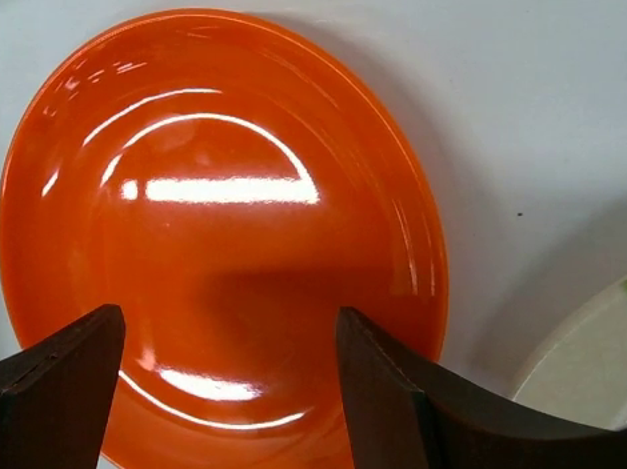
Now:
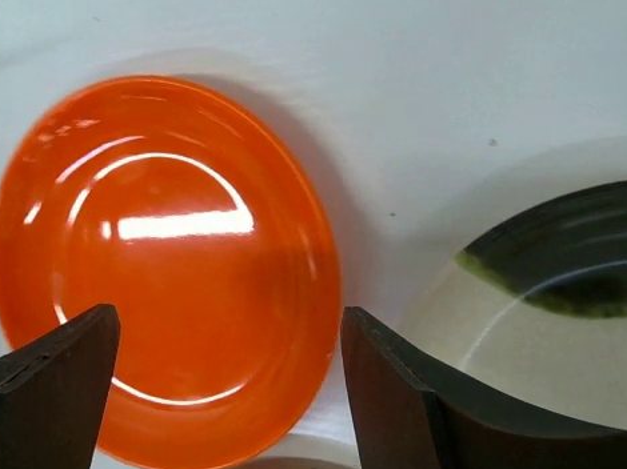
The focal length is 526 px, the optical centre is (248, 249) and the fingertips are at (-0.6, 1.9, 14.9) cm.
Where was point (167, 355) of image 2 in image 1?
[207, 364]
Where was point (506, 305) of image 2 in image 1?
out of view
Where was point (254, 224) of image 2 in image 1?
[326, 210]
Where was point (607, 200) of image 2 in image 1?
out of view
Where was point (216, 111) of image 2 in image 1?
[291, 57]
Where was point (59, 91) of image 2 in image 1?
[92, 26]
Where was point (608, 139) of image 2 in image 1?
out of view
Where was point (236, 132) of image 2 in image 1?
[316, 84]
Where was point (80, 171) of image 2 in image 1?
[113, 129]
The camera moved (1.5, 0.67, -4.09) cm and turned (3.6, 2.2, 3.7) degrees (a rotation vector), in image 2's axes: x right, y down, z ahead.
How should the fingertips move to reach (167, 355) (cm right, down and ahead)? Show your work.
Match in image 1: (207, 364)
Lens distortion: small
Corrected for the turn = (207, 364) rotated by (-3.6, -2.2, -3.7) degrees = (195, 403)
Parallax in y = 403 - 355 = 48 px
Pixels from centre = 403 - 249 = 154 px
Depth = (focal length * move down - pixels from centre * move ahead) / parallax = (526 * 0.67 - 154 * (-4.09)) / 48 = (352.42 - (-629.86)) / 48 = 982.28 / 48 = 20.5 cm
Right of the camera = (x - centre x) * depth / focal length = (167 - 248) * 20.5 / 526 = -3.2 cm
Down from the camera = (y - centre y) * depth / focal length = (355 - 249) * 20.5 / 526 = 4.1 cm
From the fingertips = (right, down, depth) - fingertips = (-3.2, 4.1, 20.5) - (-0.6, 1.9, 14.9) = (-2.6, 2.2, 5.6) cm
Would the fingertips close on that exact spot? no
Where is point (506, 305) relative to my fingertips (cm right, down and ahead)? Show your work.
Match in image 1: out of view, so can't triangulate
Estimated depth ~ 15.8 cm
Right of the camera = (x - centre x) * depth / focal length = (506 - 248) * 15.8 / 526 = 7.7 cm
Down from the camera = (y - centre y) * depth / focal length = (305 - 249) * 15.8 / 526 = 1.7 cm
From the fingertips = (right, down, depth) - fingertips = (7.7, 1.7, 15.8) - (-0.6, 1.9, 14.9) = (8.3, -0.2, 0.9) cm
Would the fingertips close on that exact spot? no
